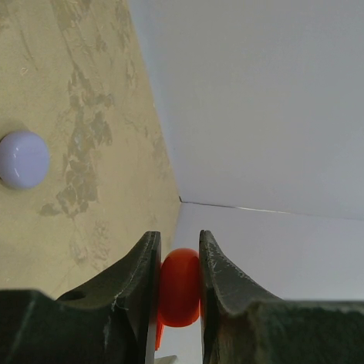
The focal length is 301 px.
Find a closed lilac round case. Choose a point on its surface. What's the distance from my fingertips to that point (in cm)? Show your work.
Where the fingertips would meet: pixel (179, 236), depth ≈ 14.8 cm
Closed lilac round case: pixel (22, 159), depth ≈ 24.2 cm
Forward = object depth - fingertip depth = 24.2 - 14.8 = 9.4 cm
Right of the fingertips ≈ -13.3 cm
Down from the fingertips ≈ -4.7 cm
Total distance = sqrt(forward^2 + right^2 + down^2) = sqrt(9.4^2 + (-13.3)^2 + (-4.7)^2) = 17.0 cm
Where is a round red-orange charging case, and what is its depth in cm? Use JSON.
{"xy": [179, 288], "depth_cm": 12.9}
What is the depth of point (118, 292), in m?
0.07
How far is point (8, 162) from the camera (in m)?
0.23
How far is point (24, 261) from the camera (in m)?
0.28
